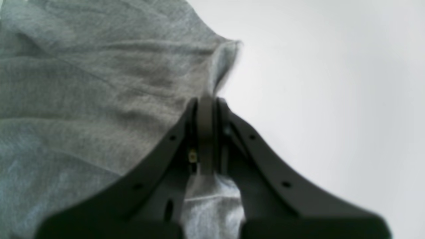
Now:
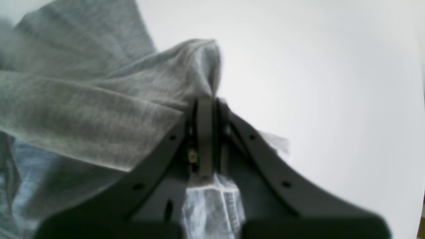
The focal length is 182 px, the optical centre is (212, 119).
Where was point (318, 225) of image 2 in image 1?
on the gripper
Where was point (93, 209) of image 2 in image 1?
on the gripper
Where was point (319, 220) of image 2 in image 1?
on the gripper
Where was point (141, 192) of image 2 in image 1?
on the gripper
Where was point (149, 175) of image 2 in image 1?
on the gripper
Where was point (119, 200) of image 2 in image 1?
on the gripper
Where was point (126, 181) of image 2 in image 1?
on the gripper
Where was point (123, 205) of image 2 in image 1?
on the gripper
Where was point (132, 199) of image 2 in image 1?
on the gripper
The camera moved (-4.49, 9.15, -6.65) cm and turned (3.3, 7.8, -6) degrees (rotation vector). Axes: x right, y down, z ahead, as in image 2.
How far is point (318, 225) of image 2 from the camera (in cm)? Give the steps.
Same point in image 1: it moves with the camera, so can't triangulate
Estimated depth ≈ 4.0 cm
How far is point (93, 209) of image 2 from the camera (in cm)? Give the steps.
Same point in image 1: it moves with the camera, so can't triangulate
Estimated depth ≈ 5.0 cm
